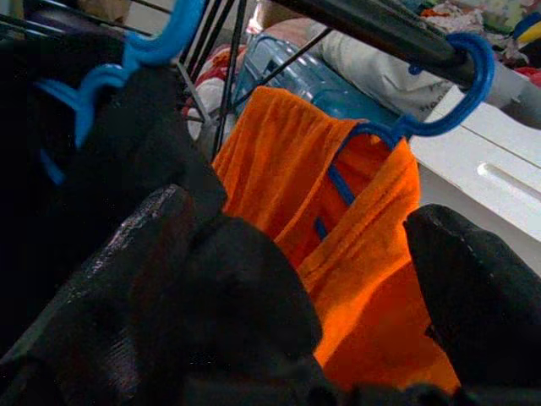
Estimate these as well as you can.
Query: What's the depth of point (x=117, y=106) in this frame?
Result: ~5.0 inches
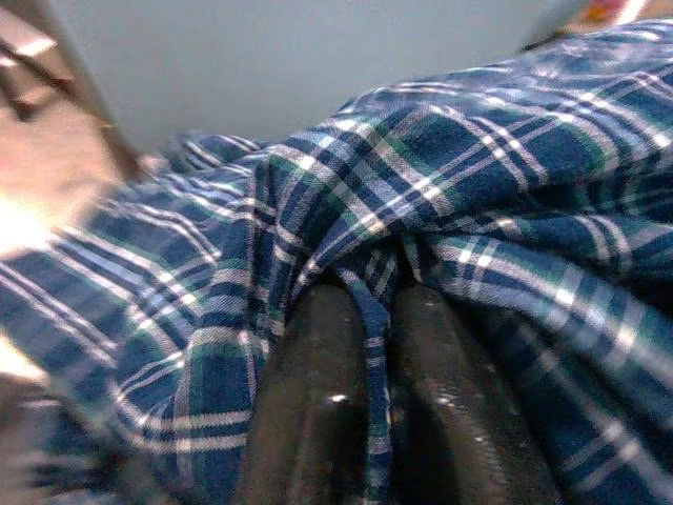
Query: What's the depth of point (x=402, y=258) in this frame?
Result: ~3.5 inches
